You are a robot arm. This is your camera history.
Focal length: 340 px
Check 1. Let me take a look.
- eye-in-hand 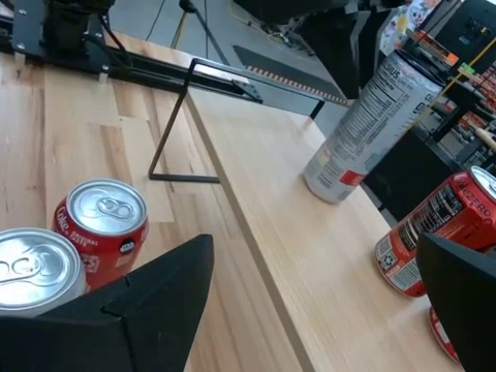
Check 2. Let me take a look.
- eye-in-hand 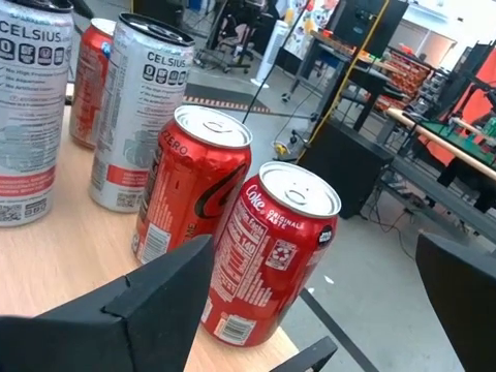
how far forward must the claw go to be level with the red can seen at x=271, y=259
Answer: That'd be 2.6 inches.
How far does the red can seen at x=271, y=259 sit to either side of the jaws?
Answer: It comes to 0.8 inches left.
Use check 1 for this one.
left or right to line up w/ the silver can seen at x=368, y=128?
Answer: Right, I think.
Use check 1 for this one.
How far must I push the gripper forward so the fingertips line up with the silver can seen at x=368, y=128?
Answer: Estimated 8.0 inches.
